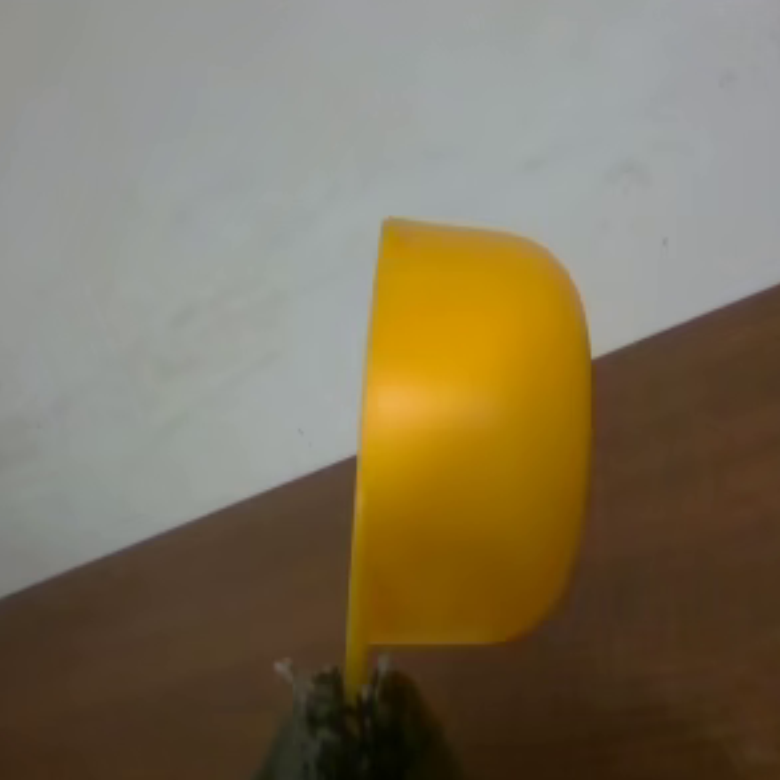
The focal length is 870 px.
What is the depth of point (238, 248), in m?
0.501
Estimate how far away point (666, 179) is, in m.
0.431
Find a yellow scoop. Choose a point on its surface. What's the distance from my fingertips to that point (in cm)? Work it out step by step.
Where the fingertips would meet: at (369, 713), depth ≈ 9.5 cm
Yellow scoop: at (475, 413), depth ≈ 9.2 cm
Ahead = object depth - fingertip depth = 9.2 - 9.5 = -0.3 cm
Right of the fingertips ≈ 1.1 cm
Down from the fingertips ≈ -3.3 cm
Total distance = sqrt(ahead^2 + right^2 + down^2) = sqrt((-0.3)^2 + 1.1^2 + (-3.3)^2) = 3.5 cm
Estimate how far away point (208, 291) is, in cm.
52.5
